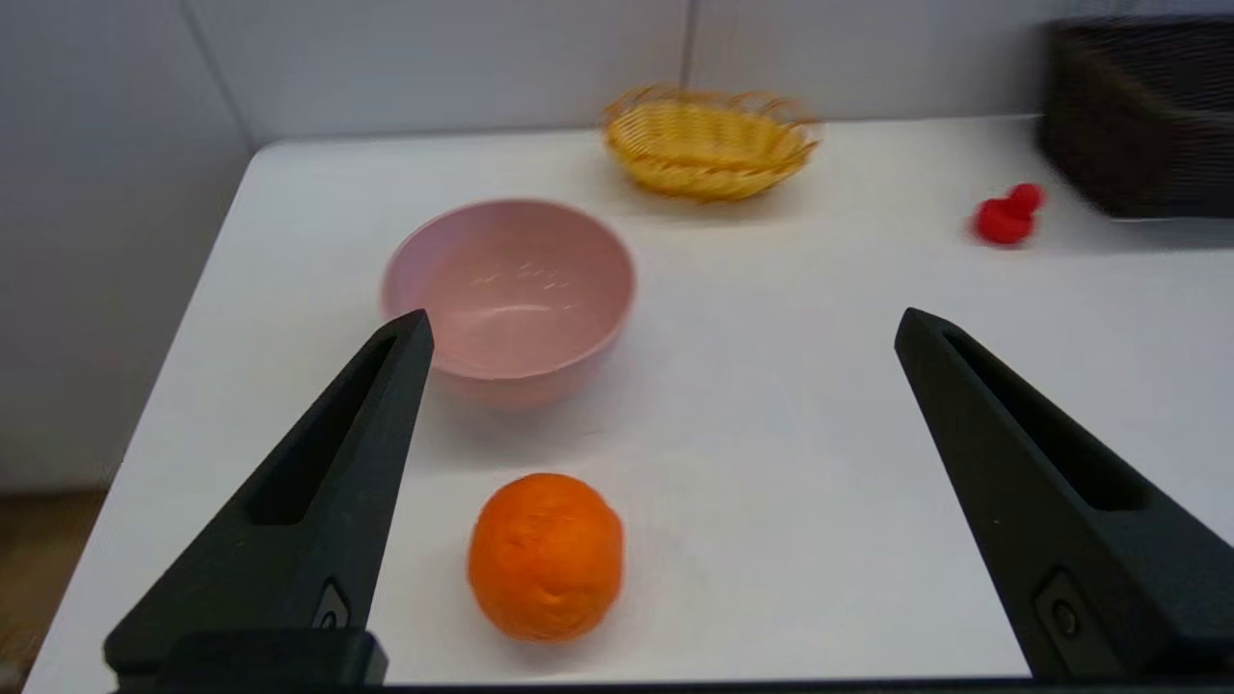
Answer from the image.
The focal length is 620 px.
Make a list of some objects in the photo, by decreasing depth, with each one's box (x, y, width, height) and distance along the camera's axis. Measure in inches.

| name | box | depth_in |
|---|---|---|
| yellow wicker basket | [604, 85, 214, 115] | 21.9 |
| small red object | [975, 183, 68, 62] | 19.7 |
| dark brown basket | [1037, 15, 197, 203] | 18.8 |
| pink bowl | [382, 200, 254, 209] | 16.9 |
| orange fruit | [468, 473, 156, 169] | 10.4 |

